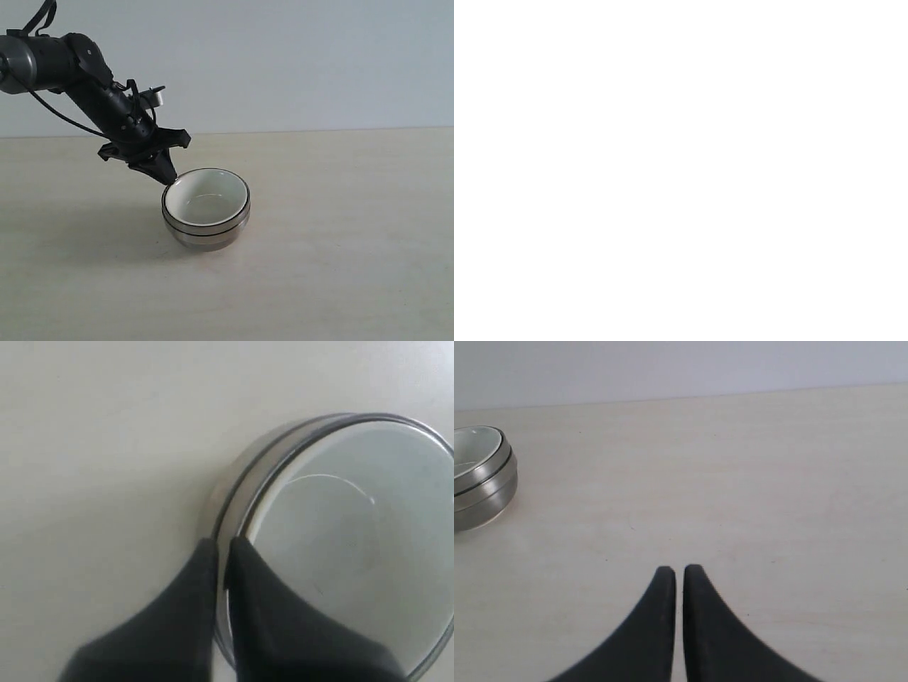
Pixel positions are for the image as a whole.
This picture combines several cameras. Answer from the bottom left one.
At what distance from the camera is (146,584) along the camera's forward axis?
0.656 ft

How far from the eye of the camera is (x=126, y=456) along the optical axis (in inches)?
7.44

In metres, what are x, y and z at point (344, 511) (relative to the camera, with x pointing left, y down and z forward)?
(-0.074, 0.010, 0.219)

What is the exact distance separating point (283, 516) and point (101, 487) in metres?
0.107

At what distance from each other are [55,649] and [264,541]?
128mm

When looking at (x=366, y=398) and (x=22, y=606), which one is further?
(x=366, y=398)

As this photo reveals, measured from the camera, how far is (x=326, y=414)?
23.4 centimetres

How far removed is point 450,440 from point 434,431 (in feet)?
0.066

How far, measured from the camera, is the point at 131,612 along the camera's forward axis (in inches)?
7.81

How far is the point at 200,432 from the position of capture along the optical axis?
0.203m

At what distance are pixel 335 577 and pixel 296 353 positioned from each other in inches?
5.64

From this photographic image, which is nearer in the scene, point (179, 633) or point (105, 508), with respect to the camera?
point (179, 633)

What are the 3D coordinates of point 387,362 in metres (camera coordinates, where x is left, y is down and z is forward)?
(-0.114, -0.094, 0.249)

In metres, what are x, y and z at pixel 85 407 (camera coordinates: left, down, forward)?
(0.071, -0.045, 0.179)

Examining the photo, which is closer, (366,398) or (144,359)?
(144,359)

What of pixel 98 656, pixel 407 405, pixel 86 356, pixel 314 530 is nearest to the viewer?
pixel 98 656

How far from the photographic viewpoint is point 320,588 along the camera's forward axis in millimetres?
223

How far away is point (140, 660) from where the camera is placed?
5.3cm

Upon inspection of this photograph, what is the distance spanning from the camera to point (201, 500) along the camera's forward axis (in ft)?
0.679

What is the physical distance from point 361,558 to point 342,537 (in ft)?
0.055

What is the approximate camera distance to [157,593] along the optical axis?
20.3 cm

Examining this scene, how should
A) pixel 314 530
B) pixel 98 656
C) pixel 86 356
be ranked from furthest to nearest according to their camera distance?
pixel 314 530 → pixel 86 356 → pixel 98 656

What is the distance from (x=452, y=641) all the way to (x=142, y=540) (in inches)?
11.35
